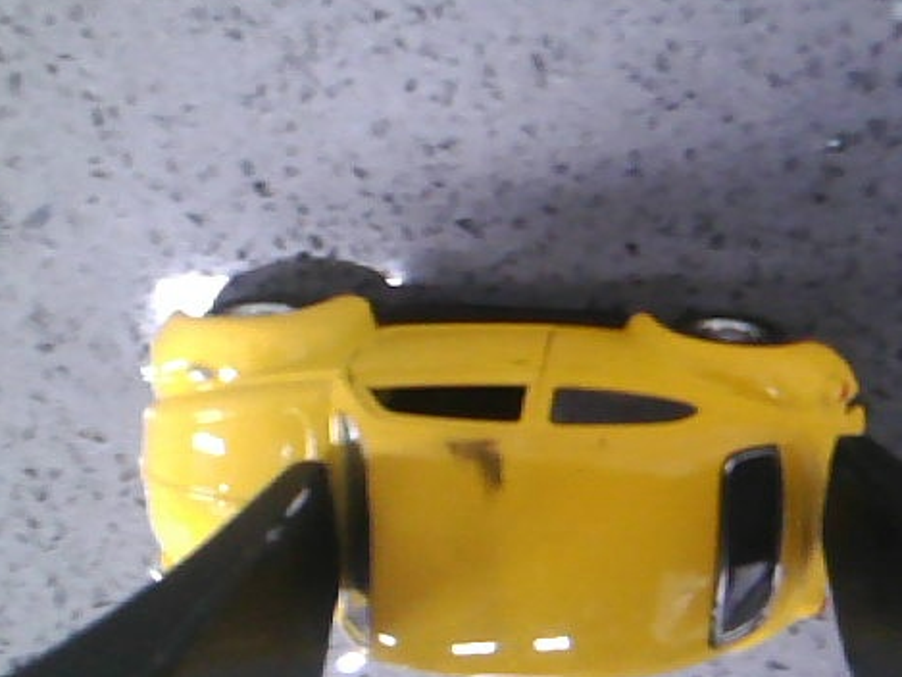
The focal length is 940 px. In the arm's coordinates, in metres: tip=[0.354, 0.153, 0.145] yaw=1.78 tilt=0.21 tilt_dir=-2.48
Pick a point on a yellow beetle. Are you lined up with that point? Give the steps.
Yellow beetle: pixel (576, 501)
Spot straight below the gripper: (597, 522)
Offset right in the picture ≈ -0.002 m
Offset up in the picture ≈ 0.006 m
Picture right, in the arm's axes = (cos(yaw), sin(yaw)) = (cos(1.78), sin(1.78)) = (-0.208, 0.978)
Picture up, in the arm's axes = (-sin(yaw), cos(yaw)) = (-0.978, -0.208)
Move = offset right * picture right + offset up * picture up = -0.002 * (-0.208, 0.978) + 0.006 * (-0.978, -0.208) = (-0.005, -0.003) m
Goal = tip + move = (0.354, 0.153) + (-0.005, -0.003) = (0.349, 0.150) m
Distance to move = sqrt((-0.005)^2 + (-0.003)^2) = 0.006 m
Lined up (within 0.02 m)? 0.006 < 0.02, so yes
